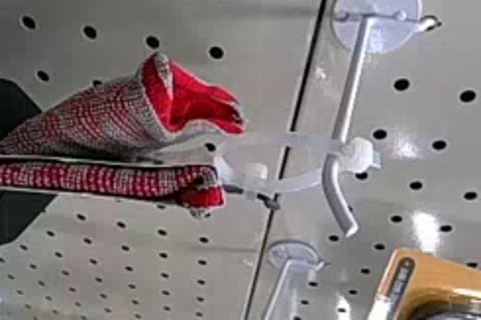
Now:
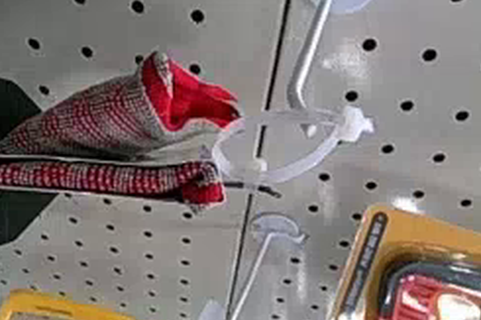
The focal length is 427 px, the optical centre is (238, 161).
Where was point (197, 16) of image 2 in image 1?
[216, 53]
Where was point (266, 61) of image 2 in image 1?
[289, 98]
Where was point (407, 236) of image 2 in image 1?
[434, 282]
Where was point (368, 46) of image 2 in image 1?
[400, 85]
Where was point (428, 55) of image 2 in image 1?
[467, 97]
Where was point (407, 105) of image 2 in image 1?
[439, 144]
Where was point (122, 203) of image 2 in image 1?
[137, 226]
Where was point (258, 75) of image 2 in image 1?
[280, 112]
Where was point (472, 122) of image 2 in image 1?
out of view
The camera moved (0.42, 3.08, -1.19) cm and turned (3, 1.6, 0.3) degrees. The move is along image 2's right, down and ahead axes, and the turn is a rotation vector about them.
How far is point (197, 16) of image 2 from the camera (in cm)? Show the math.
In image 1: (216, 53)
Lens distortion: small
Without the rotation = (216, 53) rotated by (-3, -1.6, -0.3) degrees = (204, 76)
Parallax in y = 76 − 16 = 60 px
Pixels from centre = 76 − 161 = -85 px
Depth = (focal length × move down − pixels from centre × move ahead) ÷ parallax = (427 × 3.08 − (-85) × (-1.19)) ÷ 60 = (1315.16 − 101.15) ÷ 60 = 1214.01 ÷ 60 = 20.2 cm
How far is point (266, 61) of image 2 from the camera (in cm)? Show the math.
In image 1: (289, 98)
Lens distortion: small
Without the rotation = (289, 98) rotated by (-3, -1.6, -0.3) degrees = (276, 121)
Parallax in y = 121 − 61 = 60 px
Pixels from centre = 121 − 161 = -40 px
Depth = (focal length × move down − pixels from centre × move ahead) ÷ parallax = (427 × 3.08 − (-40) × (-1.19)) ÷ 60 = (1315.16 − 47.6) ÷ 60 = 1267.56 ÷ 60 = 21.1 cm
